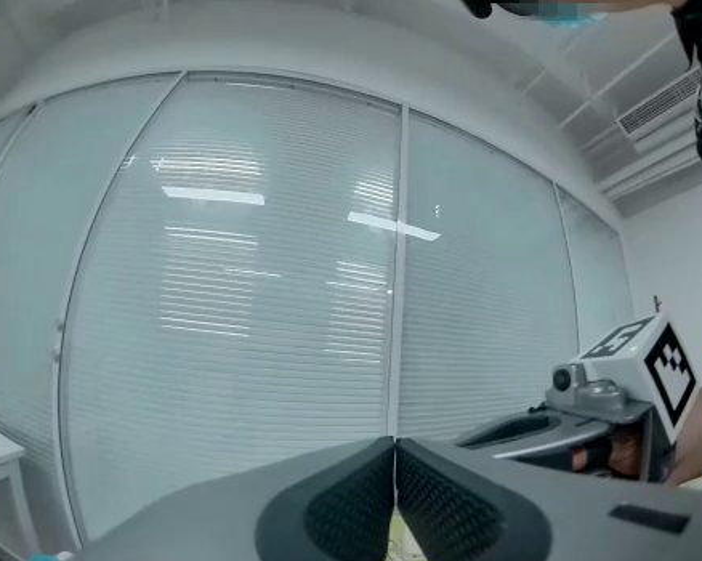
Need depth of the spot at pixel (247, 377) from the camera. 656mm.
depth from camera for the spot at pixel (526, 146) 1334mm.
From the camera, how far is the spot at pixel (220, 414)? 608mm.
